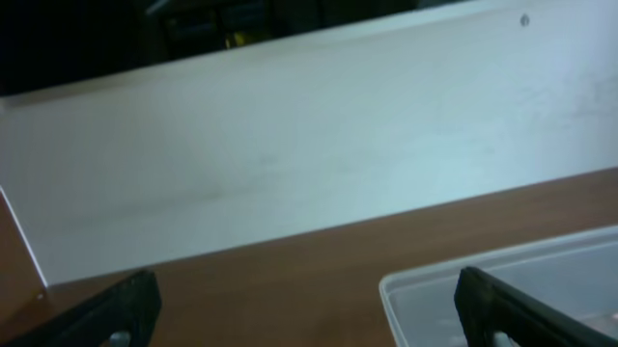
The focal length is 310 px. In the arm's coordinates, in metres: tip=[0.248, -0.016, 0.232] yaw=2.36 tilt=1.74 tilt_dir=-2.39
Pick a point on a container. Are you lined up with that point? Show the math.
Container: at (561, 268)
Going straight down, the gripper lands: below the picture
Error right in the picture ≈ 0.233 m
Error up in the picture ≈ 0.196 m
Picture right, in the arm's axes = (cos(yaw), sin(yaw)) = (cos(2.36), sin(2.36)) = (-0.710, 0.704)
Picture up, in the arm's axes = (-sin(yaw), cos(yaw)) = (-0.704, -0.710)
Move = error right * picture right + error up * picture up = 0.233 * (-0.710, 0.704) + 0.196 * (-0.704, -0.710) = (-0.303, 0.025) m
Target = tip + move = (0.248, -0.016) + (-0.303, 0.025) = (-0.055, 0.009) m
Distance to move = sqrt((-0.303)^2 + 0.025^2) = 0.304 m
Lined up (within 0.02 m)? 0.304 >= 0.02, so no
